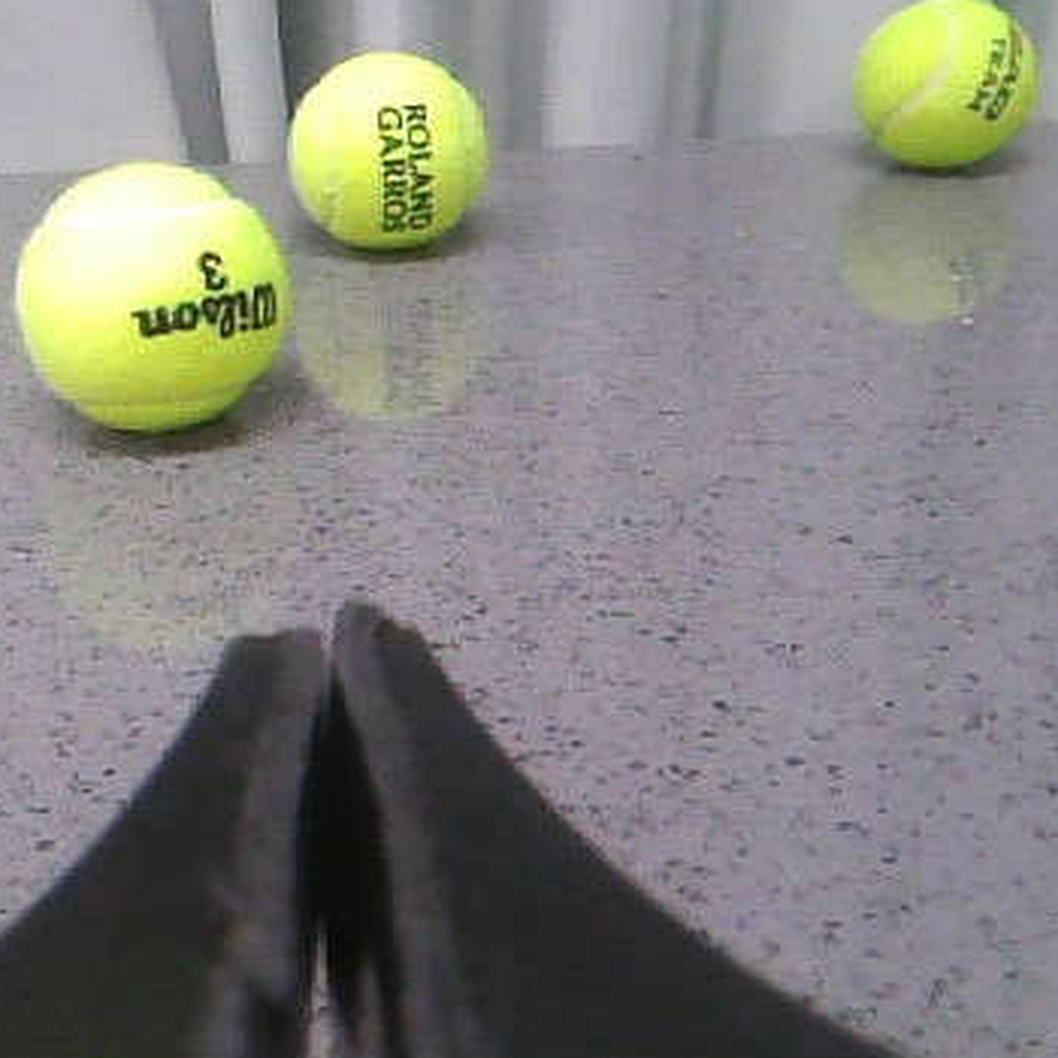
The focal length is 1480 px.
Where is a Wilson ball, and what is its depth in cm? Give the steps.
Pixel: (155, 297)
Edges: (16, 297), (288, 297)
Size in the image = 288 - 16 = 272 px
Actual size ~ 6.7 cm
Depth = focal length * actual size / size in the image = 1480 * 6.7 / 272 = 36.5 cm
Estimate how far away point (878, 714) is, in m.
0.259
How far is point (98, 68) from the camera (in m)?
0.627
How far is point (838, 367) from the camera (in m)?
0.404
